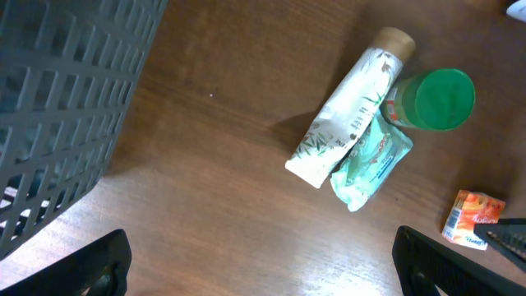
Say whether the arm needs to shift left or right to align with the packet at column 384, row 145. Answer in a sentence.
To grasp the packet at column 384, row 145, the jaws have to slide right.

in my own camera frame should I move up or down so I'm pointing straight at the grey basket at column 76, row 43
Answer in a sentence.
Per the wrist feed, pointing the jaws at the grey basket needs a move up.

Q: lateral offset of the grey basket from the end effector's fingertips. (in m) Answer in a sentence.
The lateral move that lines the hand up with the grey basket is 0.126 meters left.

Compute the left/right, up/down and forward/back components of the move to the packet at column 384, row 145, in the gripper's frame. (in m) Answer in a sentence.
Using the gripper's own axes, the move from the fingertips to the packet at column 384, row 145 is 0.147 meters right, 0.067 meters down and 0.223 meters forward.

